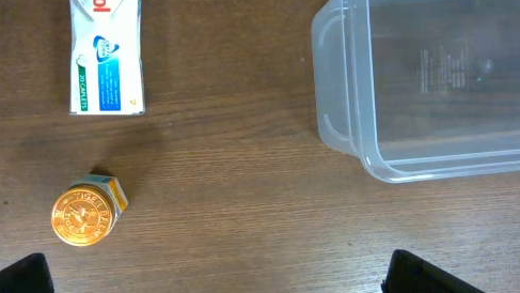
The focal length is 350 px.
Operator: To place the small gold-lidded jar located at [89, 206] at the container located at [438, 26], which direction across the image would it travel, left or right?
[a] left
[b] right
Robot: [b]
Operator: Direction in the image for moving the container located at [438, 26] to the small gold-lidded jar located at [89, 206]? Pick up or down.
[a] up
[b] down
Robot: [b]
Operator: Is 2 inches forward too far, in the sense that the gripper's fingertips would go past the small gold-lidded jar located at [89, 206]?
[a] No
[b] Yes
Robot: [a]
